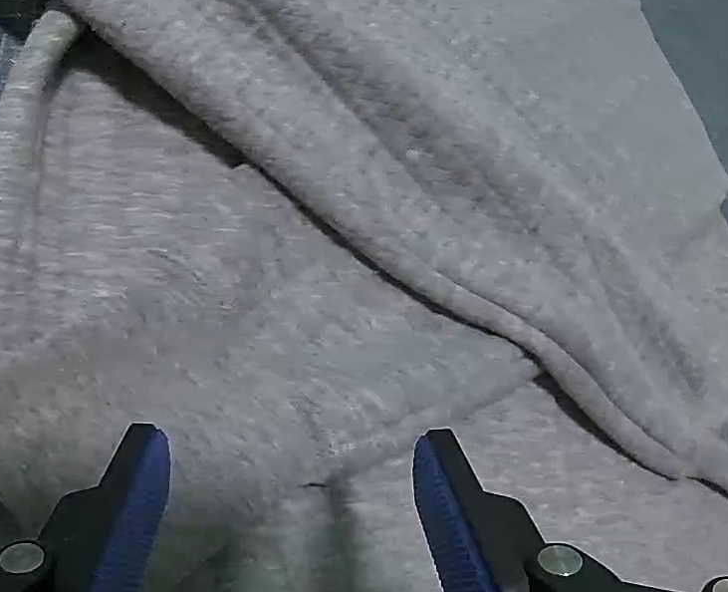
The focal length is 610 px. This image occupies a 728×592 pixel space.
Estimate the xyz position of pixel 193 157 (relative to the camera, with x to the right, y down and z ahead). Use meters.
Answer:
(-0.054, -0.044, 0.186)

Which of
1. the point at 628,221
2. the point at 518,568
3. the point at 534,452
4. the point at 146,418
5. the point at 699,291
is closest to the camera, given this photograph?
the point at 518,568

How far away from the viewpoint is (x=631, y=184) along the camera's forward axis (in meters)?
0.320

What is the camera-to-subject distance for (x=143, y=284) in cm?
16.2

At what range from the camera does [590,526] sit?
0.221 meters

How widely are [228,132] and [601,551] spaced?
0.687 feet

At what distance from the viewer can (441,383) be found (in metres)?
0.202

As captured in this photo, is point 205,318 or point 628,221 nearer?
point 205,318

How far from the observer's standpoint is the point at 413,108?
22.0 cm

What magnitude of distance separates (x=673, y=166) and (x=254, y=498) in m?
0.343

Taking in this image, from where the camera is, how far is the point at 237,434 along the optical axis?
15.5cm

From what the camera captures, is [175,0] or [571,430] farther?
[571,430]

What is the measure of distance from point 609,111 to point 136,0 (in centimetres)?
28.8

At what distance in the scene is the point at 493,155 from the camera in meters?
0.237

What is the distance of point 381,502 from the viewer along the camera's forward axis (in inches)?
7.11

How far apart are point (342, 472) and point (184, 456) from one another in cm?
5.0

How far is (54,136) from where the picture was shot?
0.536 ft

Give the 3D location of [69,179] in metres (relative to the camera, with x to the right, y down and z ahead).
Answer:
(-0.085, -0.034, 0.161)

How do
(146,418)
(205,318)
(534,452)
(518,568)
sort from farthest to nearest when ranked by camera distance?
(534,452), (205,318), (146,418), (518,568)

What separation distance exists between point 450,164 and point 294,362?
3.83 inches

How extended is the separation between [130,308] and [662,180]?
322mm

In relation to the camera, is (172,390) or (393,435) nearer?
(172,390)

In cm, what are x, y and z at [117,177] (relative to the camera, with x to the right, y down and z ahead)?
(-7.3, -3.5, 17.0)
